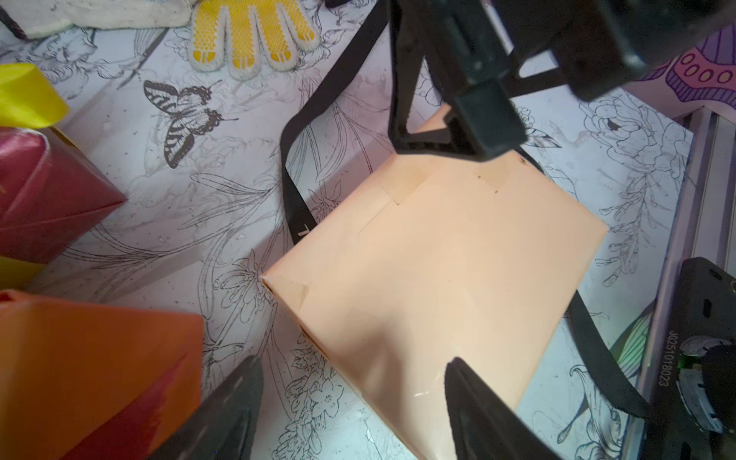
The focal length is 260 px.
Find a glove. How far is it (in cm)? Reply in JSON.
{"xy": [223, 20], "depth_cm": 25.6}
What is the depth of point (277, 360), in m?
0.17
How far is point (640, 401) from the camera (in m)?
0.19
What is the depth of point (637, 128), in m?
0.29
